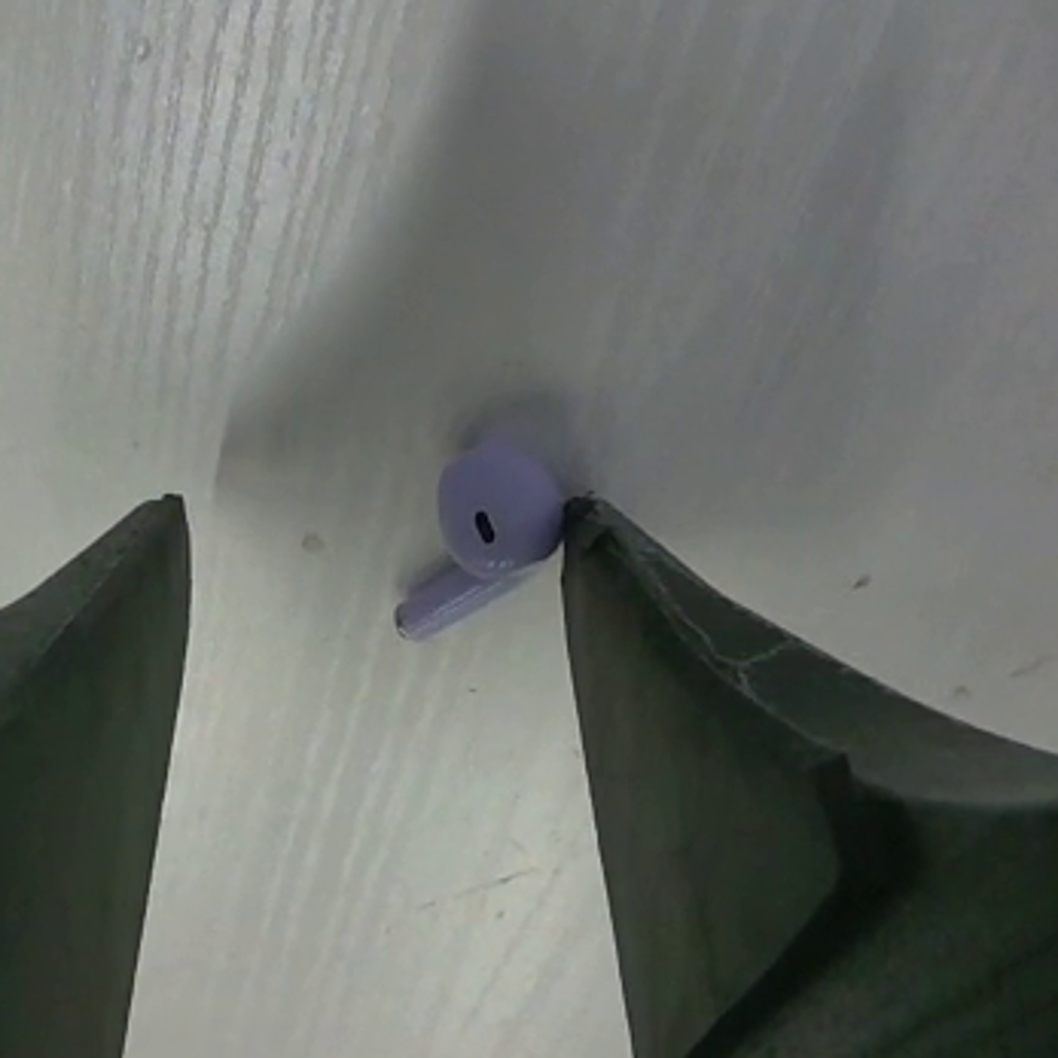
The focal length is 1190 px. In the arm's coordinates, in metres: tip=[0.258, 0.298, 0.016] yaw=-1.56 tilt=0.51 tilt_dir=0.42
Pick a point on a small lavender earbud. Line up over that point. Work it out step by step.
Small lavender earbud: pixel (501, 504)
Spot straight below the gripper: (386, 498)
Gap right in the picture ≈ 0.015 m
Gap up in the picture ≈ 0.006 m
Picture right, in the arm's axes = (cos(yaw), sin(yaw)) = (cos(-1.56), sin(-1.56)) = (0.011, -1.000)
Picture up, in the arm's axes = (-sin(yaw), cos(yaw)) = (1.000, 0.011)
Move = gap right × picture right + gap up × picture up = 0.015 × (0.011, -1.000) + 0.006 × (1.000, 0.011) = (0.006, -0.015) m
New position = tip + move = (0.258, 0.298) + (0.006, -0.015) = (0.264, 0.283) m
Length of the move = √(0.006² + (-0.015)²) = 0.016 m
Lined up already (within 0.02 m)? 0.016 < 0.02, so yes
